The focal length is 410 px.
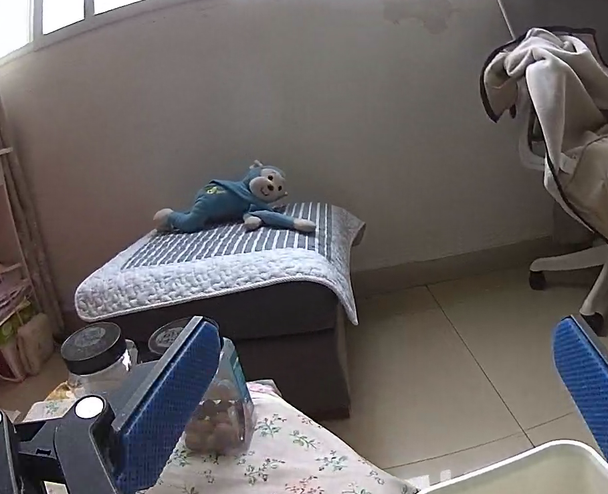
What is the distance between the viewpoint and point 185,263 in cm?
81.1

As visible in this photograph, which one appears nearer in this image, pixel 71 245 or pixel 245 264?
pixel 245 264

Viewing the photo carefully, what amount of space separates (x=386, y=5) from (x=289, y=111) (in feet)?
1.51

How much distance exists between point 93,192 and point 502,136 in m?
1.43

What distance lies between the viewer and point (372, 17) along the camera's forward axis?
44.81 inches

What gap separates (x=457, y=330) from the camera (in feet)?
3.57

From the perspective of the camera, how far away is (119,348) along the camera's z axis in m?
0.47

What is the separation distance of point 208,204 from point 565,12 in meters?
1.24

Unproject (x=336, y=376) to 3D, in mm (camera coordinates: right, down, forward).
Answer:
(58, 259, 802)

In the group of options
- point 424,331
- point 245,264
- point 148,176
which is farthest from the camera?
point 148,176

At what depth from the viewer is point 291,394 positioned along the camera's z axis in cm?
82.8

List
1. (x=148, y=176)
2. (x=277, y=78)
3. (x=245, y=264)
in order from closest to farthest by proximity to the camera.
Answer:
(x=245, y=264), (x=277, y=78), (x=148, y=176)

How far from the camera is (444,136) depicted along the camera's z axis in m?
1.25

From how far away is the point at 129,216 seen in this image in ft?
4.41

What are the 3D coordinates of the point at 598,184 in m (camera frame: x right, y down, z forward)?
(0.620, -0.125, 0.708)

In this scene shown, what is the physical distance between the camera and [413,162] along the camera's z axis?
4.186 ft

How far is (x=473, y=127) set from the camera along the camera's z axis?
48.56 inches

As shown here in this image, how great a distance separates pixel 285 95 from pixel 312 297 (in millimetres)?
742

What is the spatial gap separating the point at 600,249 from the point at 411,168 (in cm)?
67.0

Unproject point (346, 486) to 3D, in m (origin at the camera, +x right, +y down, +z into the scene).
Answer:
(0.033, 0.266, 0.403)

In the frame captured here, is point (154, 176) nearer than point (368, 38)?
No

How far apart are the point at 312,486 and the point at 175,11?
1317 millimetres

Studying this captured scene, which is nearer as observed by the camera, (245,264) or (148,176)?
(245,264)
